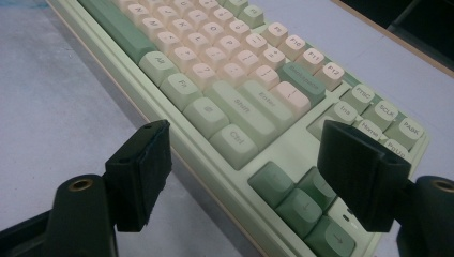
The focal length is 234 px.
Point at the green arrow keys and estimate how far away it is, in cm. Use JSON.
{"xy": [291, 201], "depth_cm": 11.2}
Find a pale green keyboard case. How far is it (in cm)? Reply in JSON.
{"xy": [279, 147], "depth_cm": 13.6}
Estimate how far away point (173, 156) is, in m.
0.14
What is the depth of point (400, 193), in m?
0.07
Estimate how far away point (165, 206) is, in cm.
12.3
